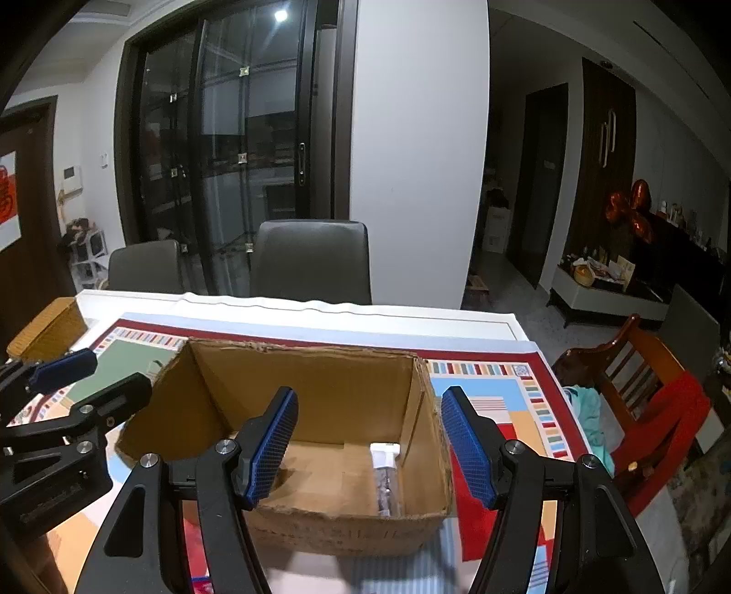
Input: Is pixel (393, 413) less than 19 cm away from where the picture was taken? Reply YES or NO.
Output: NO
Input: Where along the depth axis is pixel (394, 226), counting from the camera?
Output: 125.5 cm
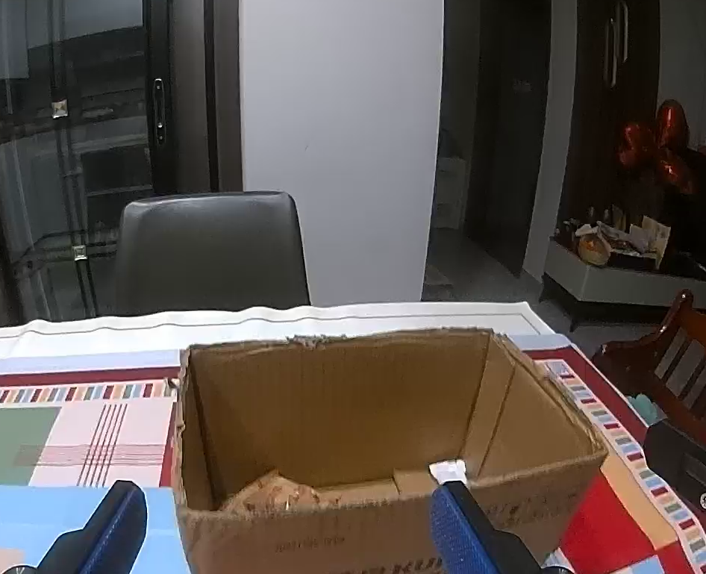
Input: Is the open cardboard box at (391, 539) less than 30 cm away from where the picture was taken? Reply YES or NO.
Output: YES
Input: Where along the depth axis is the tan snack bag at (275, 495), counting from the camera?
Output: 29.1 cm
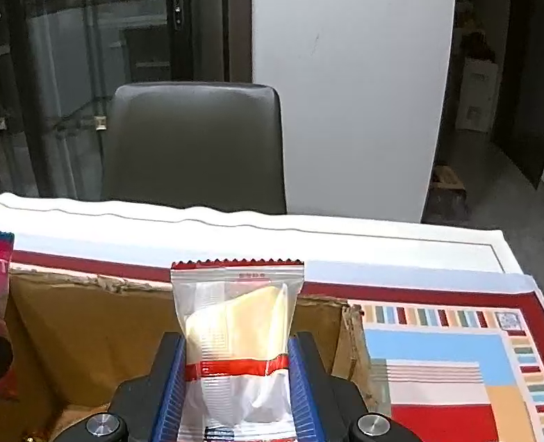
Input: Is pixel (514, 126) less than 520 cm away from where the picture was taken? Reply YES or NO.
Output: YES
Input: Where along the depth axis is pixel (260, 355), counting from the camera?
Output: 12.5 cm
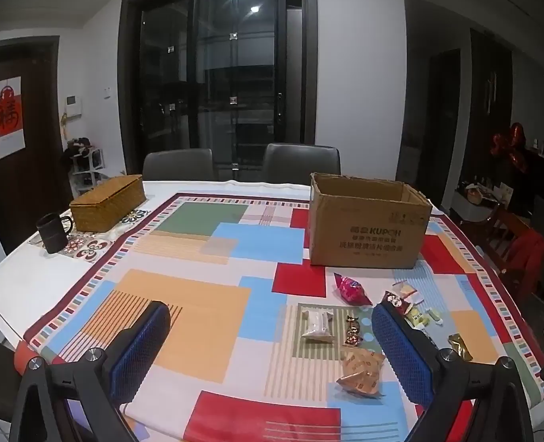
Input: Is the woven basket at (109, 202) less than 80 cm away from where the picture was taken? Reply YES or NO.
Output: YES
Input: Where along the depth axis is the red packet at (351, 290), counting from the camera?
Output: 37.9 cm
